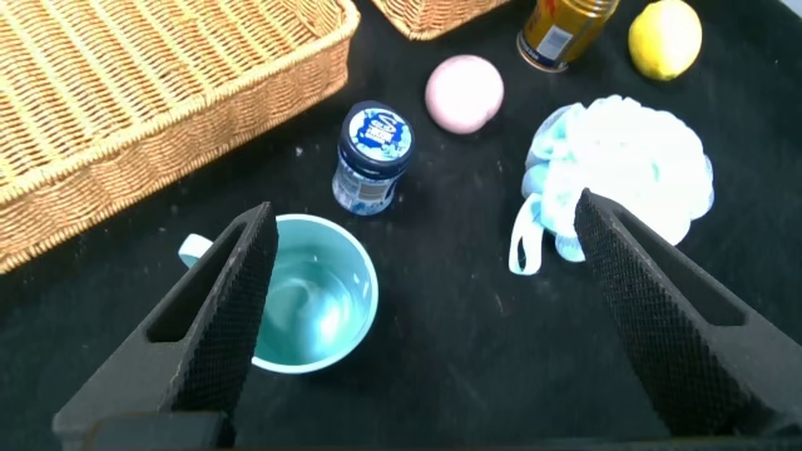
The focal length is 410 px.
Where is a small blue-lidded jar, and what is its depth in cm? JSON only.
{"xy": [377, 139], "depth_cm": 25.6}
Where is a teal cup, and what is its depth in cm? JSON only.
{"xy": [321, 301], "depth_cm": 28.3}
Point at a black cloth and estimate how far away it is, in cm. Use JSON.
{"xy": [489, 365], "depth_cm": 29.4}
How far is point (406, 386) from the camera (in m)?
0.277
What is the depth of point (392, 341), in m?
0.287
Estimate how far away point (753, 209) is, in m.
0.411
